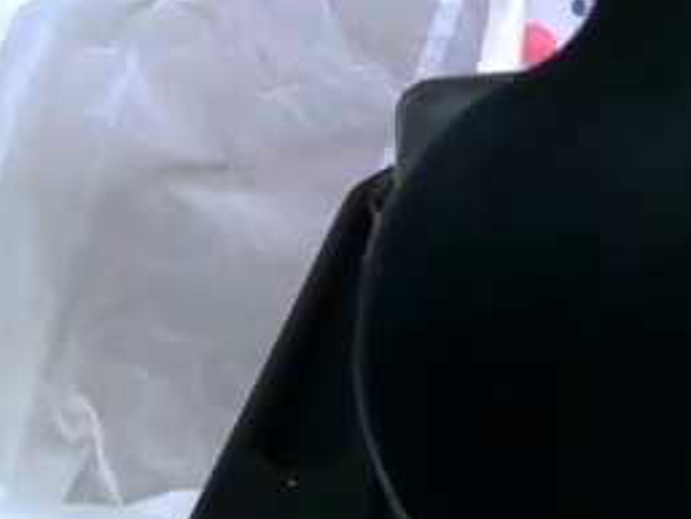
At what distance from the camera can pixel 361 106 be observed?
32.1 centimetres

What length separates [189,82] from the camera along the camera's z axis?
34.0 centimetres

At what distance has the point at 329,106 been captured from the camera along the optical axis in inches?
12.80

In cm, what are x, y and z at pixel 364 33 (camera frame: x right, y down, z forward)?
(0.8, -8.4, 32.4)

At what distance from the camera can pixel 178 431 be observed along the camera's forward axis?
0.335 meters

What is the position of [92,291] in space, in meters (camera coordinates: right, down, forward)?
(-0.094, 0.012, 0.349)

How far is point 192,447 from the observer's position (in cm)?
33.3

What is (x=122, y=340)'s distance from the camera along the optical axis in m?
0.347

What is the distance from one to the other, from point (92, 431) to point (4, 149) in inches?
4.39

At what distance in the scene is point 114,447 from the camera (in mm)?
349

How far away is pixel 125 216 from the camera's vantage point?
34.5cm

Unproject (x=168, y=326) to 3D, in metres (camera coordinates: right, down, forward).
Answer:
(-0.064, 0.025, 0.339)

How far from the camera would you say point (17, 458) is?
1.176 feet
